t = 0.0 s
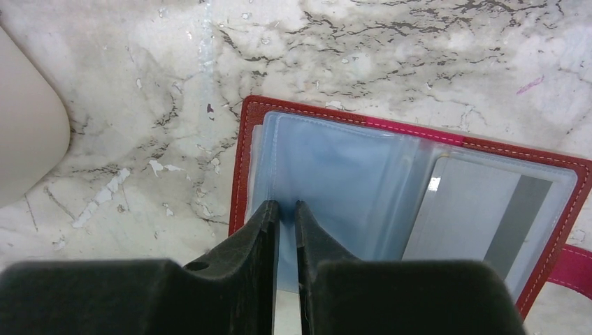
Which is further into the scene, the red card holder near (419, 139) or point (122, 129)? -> Point (122, 129).
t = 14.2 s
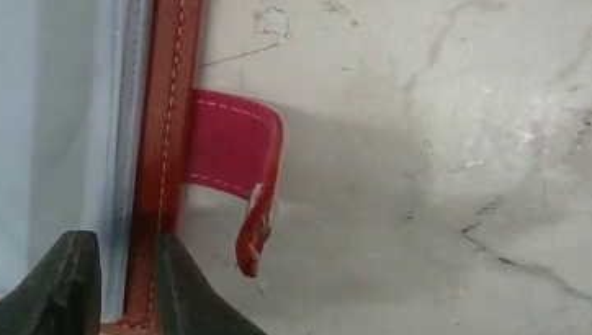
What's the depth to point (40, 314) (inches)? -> ~3.6 inches.
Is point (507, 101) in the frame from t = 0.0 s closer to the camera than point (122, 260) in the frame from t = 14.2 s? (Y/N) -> Y.
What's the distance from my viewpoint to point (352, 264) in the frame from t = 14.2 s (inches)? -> ~6.4 inches.
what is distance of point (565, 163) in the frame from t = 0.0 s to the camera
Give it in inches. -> ~5.2 inches.
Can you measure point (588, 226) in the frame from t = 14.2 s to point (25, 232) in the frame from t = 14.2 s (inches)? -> ~4.7 inches.
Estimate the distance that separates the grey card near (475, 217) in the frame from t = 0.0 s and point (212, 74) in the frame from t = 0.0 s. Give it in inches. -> ~5.6 inches.
